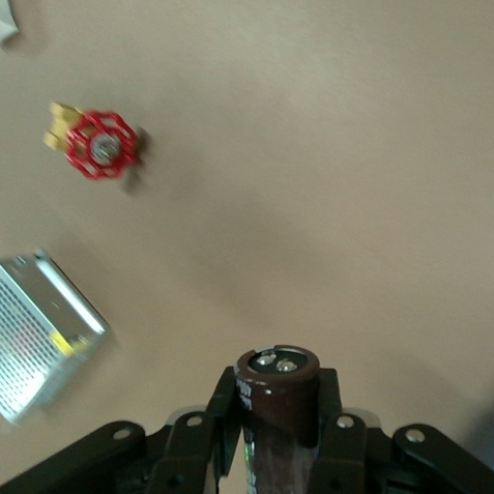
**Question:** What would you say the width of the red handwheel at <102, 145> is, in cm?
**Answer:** 4.7 cm

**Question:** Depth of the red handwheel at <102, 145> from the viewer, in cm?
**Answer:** 28.5 cm

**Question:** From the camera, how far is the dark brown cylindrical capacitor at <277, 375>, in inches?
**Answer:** 5.4 in

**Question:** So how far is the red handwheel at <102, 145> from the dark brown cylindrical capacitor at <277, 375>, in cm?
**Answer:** 23.4 cm

